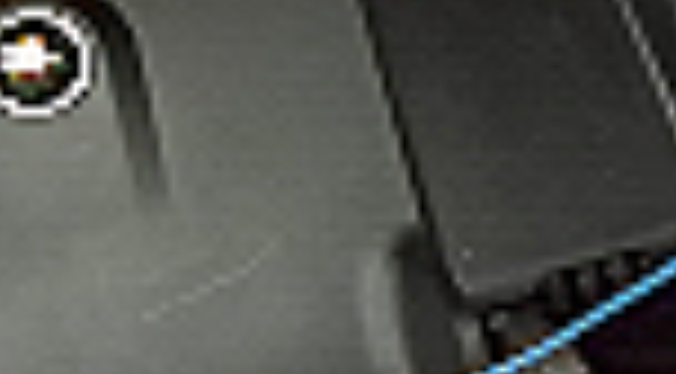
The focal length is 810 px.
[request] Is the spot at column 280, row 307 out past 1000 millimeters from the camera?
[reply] No.
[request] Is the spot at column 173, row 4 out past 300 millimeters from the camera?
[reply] Yes.
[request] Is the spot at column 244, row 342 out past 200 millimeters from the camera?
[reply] Yes.
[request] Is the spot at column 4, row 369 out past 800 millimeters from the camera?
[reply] No.
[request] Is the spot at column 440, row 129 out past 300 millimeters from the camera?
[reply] Yes.
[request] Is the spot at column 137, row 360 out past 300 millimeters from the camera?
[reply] Yes.
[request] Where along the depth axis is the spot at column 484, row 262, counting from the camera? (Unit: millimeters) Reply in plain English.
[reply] The spot at column 484, row 262 is at a depth of 455 millimeters.
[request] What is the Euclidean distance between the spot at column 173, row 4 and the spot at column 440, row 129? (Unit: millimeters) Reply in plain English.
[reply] Measured point to point, the spot at column 173, row 4 and the spot at column 440, row 129 are 166 millimeters apart.
